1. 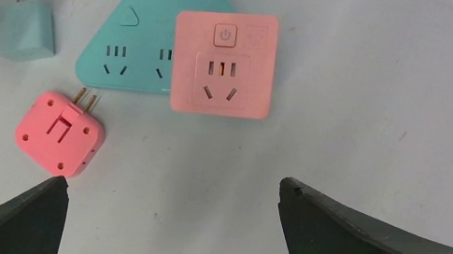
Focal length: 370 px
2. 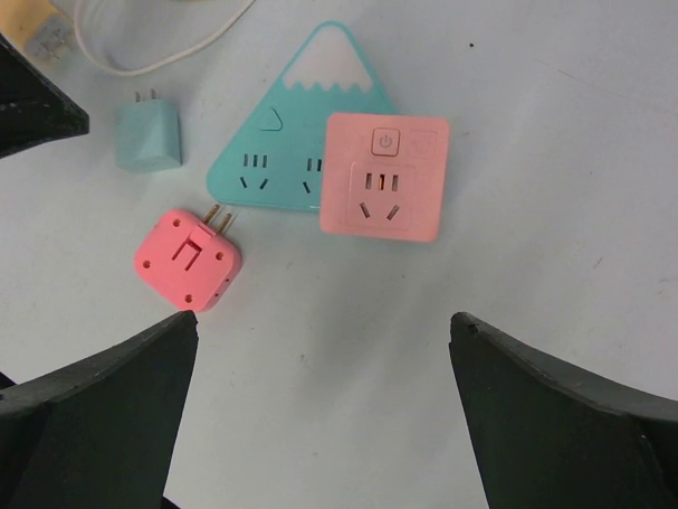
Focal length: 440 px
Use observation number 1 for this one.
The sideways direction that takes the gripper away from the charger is right.
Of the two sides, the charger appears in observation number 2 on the left.
